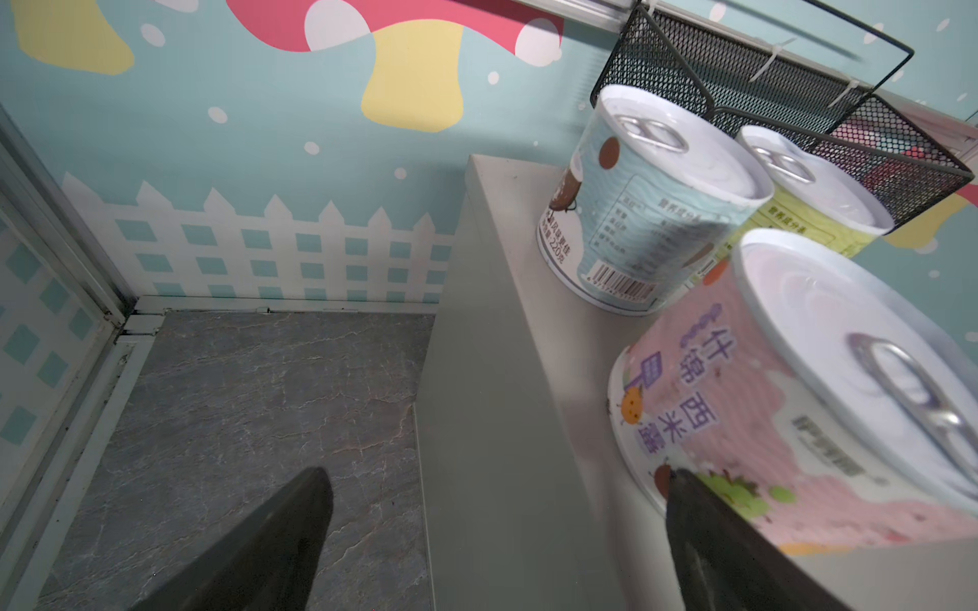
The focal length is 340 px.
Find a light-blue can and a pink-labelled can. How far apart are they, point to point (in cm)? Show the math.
Light-blue can: pixel (660, 187), depth ≈ 11.6 cm
Pink-labelled can: pixel (792, 387), depth ≈ 7.4 cm
Difference across the image ≈ 5.4 cm
Depth difference = 11.6 - 7.4 = 4.2 cm
Total distance = √(difference across the image² + depth difference²) = √(5.4² + 4.2²) = 6.8 cm
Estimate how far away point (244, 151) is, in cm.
36.4
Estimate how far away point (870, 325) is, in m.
0.091
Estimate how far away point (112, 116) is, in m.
0.319
